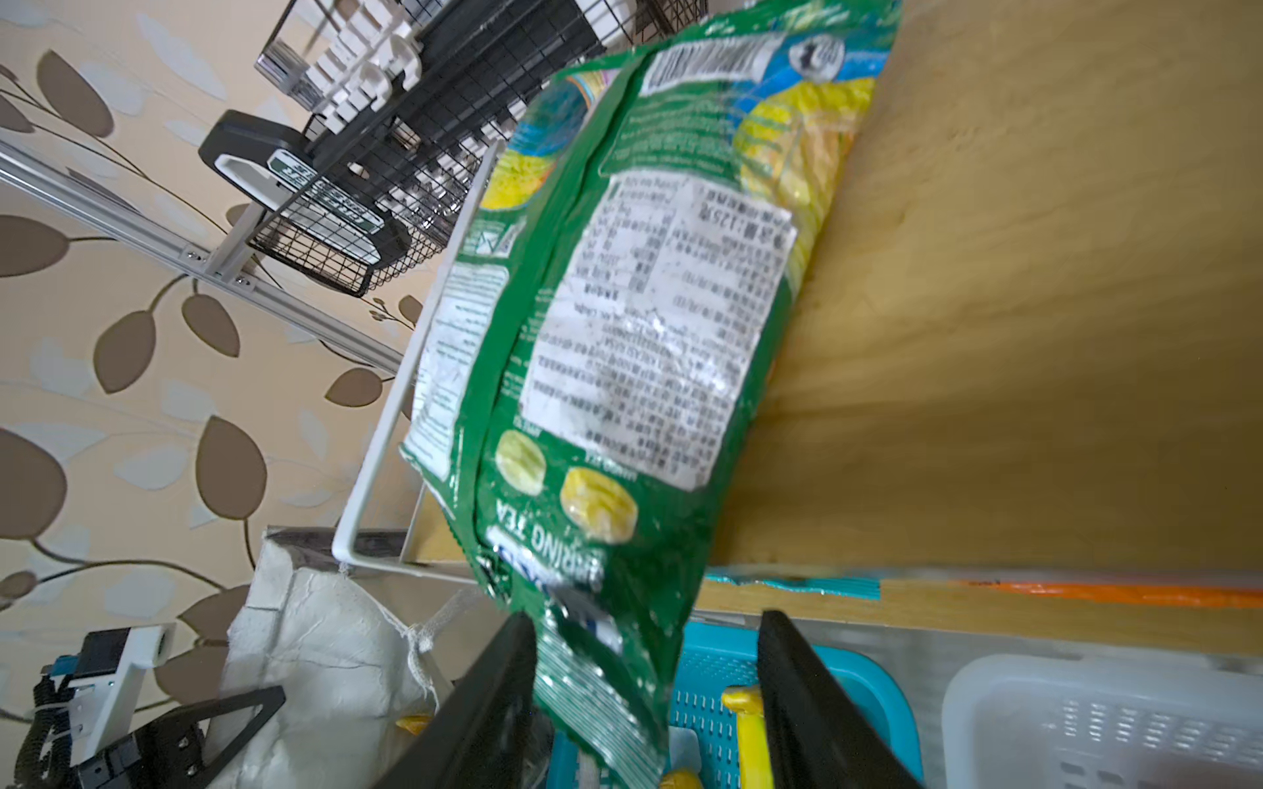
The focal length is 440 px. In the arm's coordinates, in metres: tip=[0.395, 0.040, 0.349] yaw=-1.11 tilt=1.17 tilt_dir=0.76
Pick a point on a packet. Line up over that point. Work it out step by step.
Packet: pixel (612, 313)
Where the gripper would land: (642, 636)
Error right in the picture ≈ 0.015 m (as if seen from straight overhead; perspective puts the point's pixel left of the landing spot)
Error up in the picture ≈ 0.055 m
Picture right, in the arm's axes = (cos(yaw), sin(yaw)) = (cos(-1.11), sin(-1.11)) = (0.445, -0.896)
Picture up, in the arm's axes = (-sin(yaw), cos(yaw)) = (0.896, 0.445)
Move = error right · picture right + error up · picture up = 0.015 · (0.445, -0.896) + 0.055 · (0.896, 0.445) = (0.056, 0.011) m
Target = tip + move = (0.395, 0.040) + (0.056, 0.011) = (0.451, 0.051) m
Length of the move = √(0.056² + 0.011²) = 0.057 m
Lined up already (within 0.02 m)? 0.057 ≥ 0.02, so no
